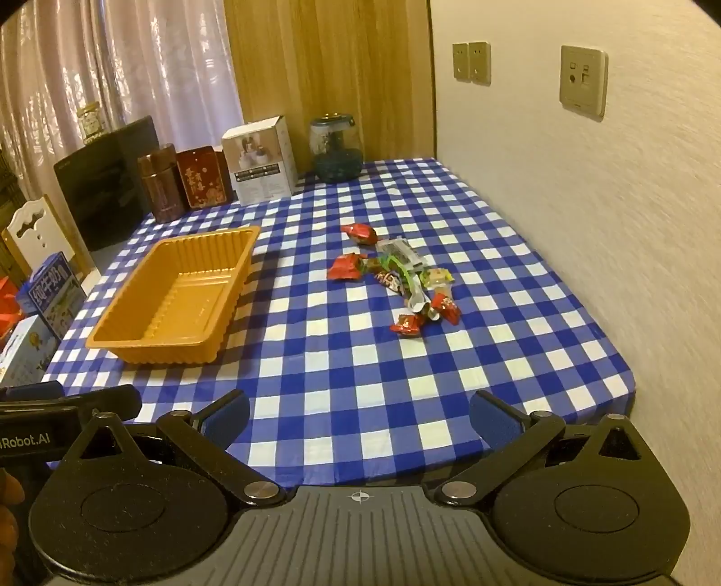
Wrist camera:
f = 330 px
In terms of distance to the camera, which is greater: the spot at (220, 56) or the checked cloth seen at (343, 361)?
A. the checked cloth seen at (343, 361) B. the spot at (220, 56)
B.

I'd like the distance from the camera to the spot at (605, 88).
A. 24 cm B. 12 cm C. 46 cm D. 89 cm
A.

how far away is the spot at (605, 88) from the checked cloth seen at (343, 361)
A. 24 cm B. 6 cm C. 12 cm D. 45 cm
D.

Out of the spot at (191, 343) and the spot at (431, 312), which one is the farther away?
A. the spot at (431, 312) B. the spot at (191, 343)
A.

How much distance separates the camera from the spot at (318, 139)?
A. 34 cm B. 72 cm C. 151 cm
B.

How much distance separates the camera from the spot at (428, 267)?
A. 27 cm B. 49 cm C. 8 cm D. 15 cm
B.

